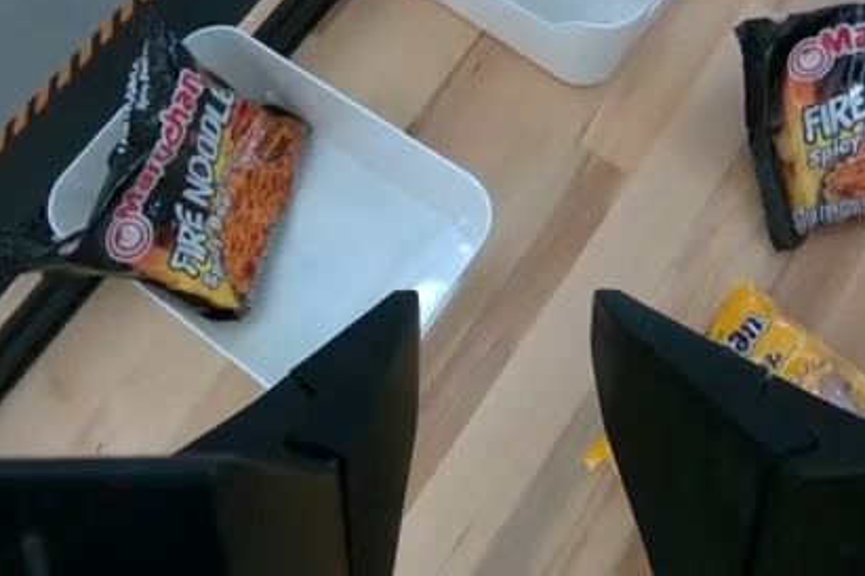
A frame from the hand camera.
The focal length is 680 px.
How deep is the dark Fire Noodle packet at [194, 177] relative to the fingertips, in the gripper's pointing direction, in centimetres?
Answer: 23.2 centimetres in the pointing direction.
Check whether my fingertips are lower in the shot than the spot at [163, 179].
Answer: Yes.
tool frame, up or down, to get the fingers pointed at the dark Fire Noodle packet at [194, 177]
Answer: Move down.
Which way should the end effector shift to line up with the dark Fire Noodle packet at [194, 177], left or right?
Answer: Left.
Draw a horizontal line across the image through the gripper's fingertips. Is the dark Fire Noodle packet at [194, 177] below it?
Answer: No.
